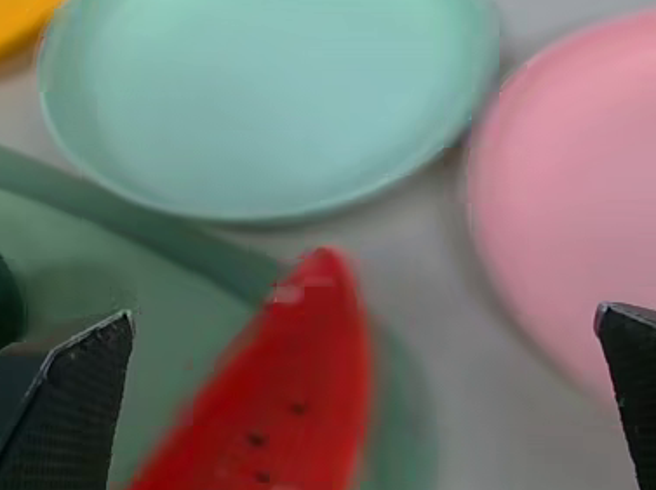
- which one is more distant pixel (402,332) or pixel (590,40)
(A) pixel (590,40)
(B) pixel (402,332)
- (A)
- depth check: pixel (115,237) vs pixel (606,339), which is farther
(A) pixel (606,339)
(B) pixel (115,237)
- (B)
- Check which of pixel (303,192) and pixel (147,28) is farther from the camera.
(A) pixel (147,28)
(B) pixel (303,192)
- (A)
